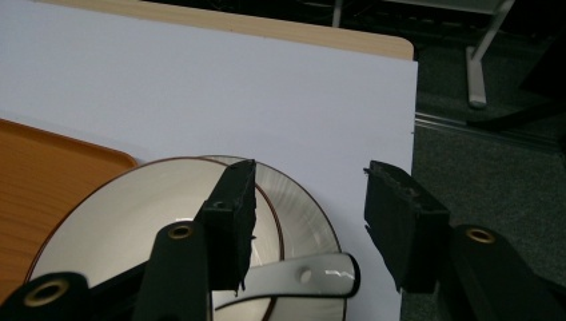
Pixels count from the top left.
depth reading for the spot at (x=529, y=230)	0.99 m
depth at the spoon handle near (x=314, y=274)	0.12 m
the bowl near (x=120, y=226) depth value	0.15 m
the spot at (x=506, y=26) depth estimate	1.79 m
